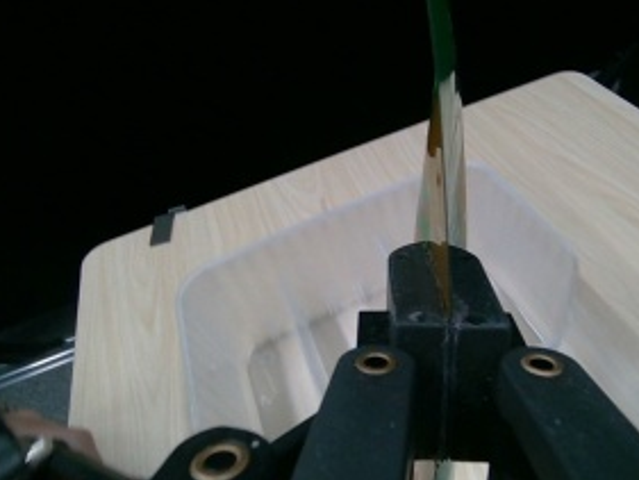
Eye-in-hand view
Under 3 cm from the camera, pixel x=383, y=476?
No.
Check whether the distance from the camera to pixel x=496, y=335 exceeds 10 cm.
No.
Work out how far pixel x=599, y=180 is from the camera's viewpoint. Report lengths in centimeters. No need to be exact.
Around 44 cm.
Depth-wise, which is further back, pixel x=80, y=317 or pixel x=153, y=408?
Pixel x=80, y=317.
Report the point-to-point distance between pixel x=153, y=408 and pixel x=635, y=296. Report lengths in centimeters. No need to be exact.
Around 38 cm.
